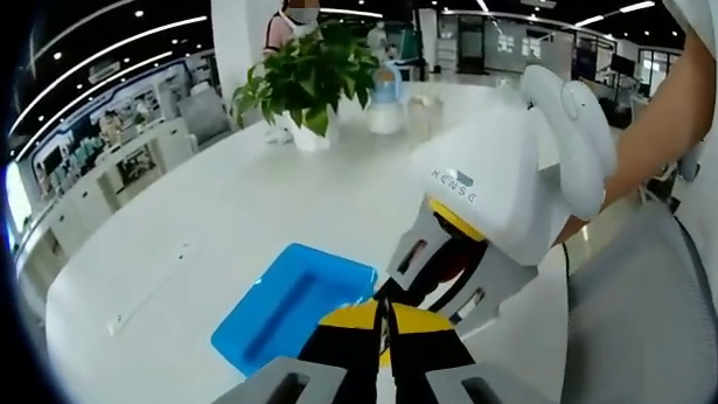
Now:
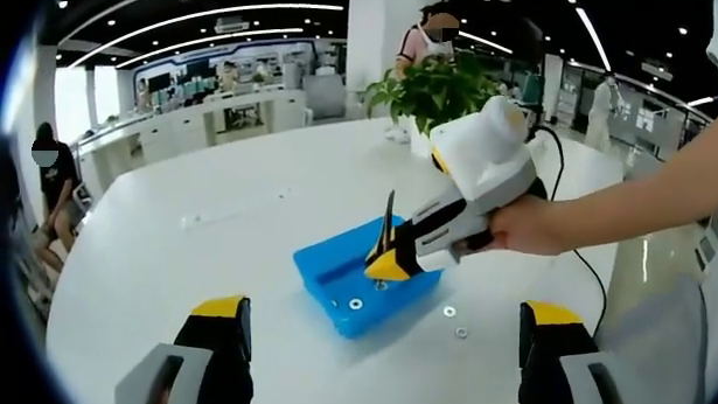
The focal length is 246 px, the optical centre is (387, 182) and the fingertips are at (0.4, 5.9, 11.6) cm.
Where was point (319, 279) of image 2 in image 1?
[247, 355]
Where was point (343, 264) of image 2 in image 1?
[269, 320]
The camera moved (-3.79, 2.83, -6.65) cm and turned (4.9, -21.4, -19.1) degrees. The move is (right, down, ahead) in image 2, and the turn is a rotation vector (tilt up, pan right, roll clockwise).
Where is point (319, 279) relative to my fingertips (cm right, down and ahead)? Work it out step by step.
Match in image 1: (247, 355)
Lens distortion: too large to triangulate
Estimated depth ≈ 31.0 cm
Right of the camera ≈ -9.3 cm
Down from the camera ≈ 13.2 cm
Offset = (right, down, depth) - fingertips = (-9.3, 13.2, 31.0) - (0.4, 5.9, 11.6) = (-9.7, 7.3, 19.4) cm
Between the fingers? no
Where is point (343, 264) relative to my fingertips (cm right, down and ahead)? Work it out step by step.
Match in image 1: (269, 320)
Lens distortion: too large to triangulate
Estimated depth ≈ 33.6 cm
Right of the camera ≈ -6.3 cm
Down from the camera ≈ 11.7 cm
Offset = (right, down, depth) - fingertips = (-6.3, 11.7, 33.6) - (0.4, 5.9, 11.6) = (-6.7, 5.8, 22.0) cm
Between the fingers? no
